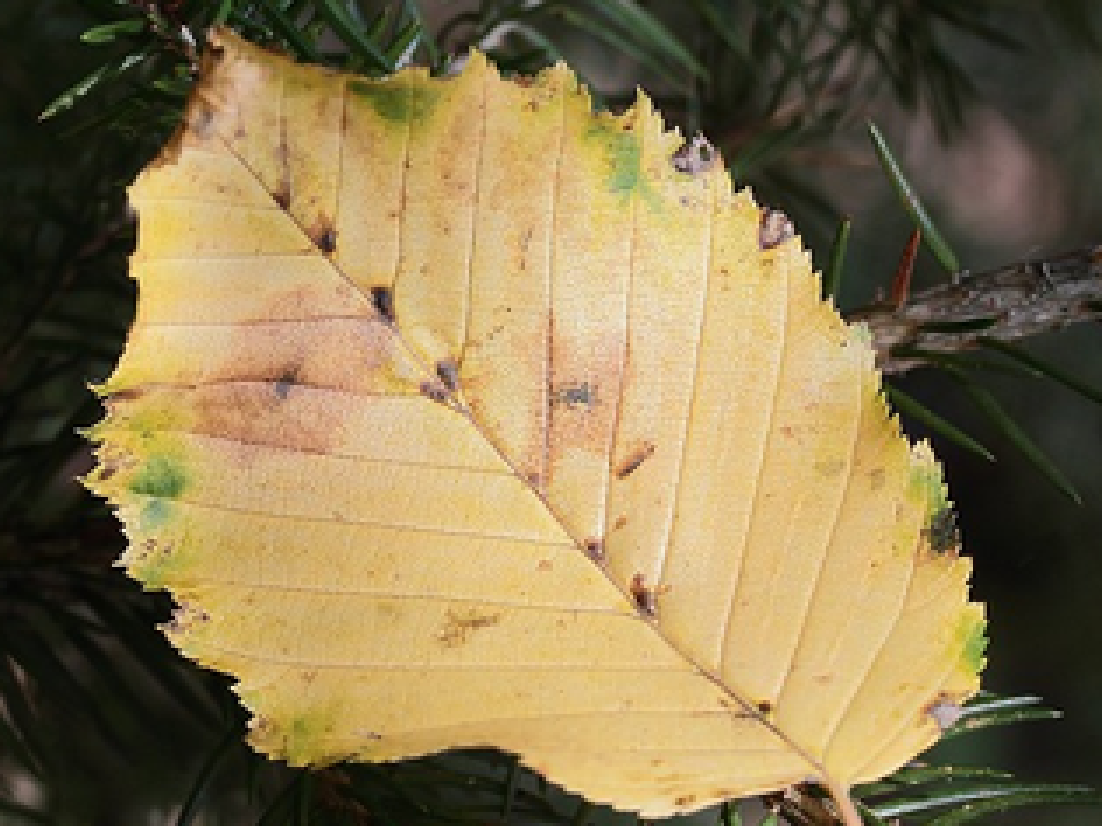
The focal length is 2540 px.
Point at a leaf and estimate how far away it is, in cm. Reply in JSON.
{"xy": [516, 446], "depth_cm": 17.1}
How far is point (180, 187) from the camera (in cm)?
16.7
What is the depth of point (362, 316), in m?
0.170
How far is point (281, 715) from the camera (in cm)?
16.8
